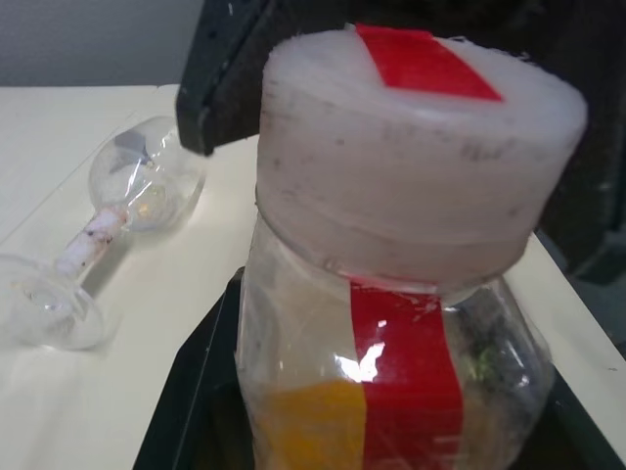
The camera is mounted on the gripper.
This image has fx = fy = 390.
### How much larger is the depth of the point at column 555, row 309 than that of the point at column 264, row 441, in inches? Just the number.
7.4

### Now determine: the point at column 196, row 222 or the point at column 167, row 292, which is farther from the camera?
point at column 196, row 222

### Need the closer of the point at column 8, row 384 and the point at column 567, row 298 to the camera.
point at column 8, row 384

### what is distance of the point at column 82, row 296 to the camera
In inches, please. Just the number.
9.0

